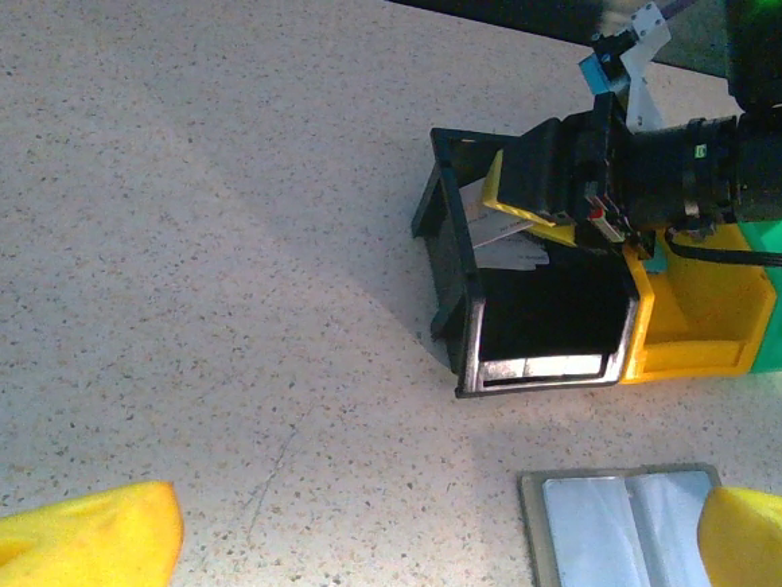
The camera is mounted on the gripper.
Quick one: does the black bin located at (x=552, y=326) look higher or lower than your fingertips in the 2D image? higher
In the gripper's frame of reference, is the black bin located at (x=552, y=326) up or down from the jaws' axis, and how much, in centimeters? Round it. down by 11 centimeters
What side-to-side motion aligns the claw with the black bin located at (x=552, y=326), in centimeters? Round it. right by 9 centimeters
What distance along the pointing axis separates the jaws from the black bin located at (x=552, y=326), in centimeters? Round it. 29 centimeters
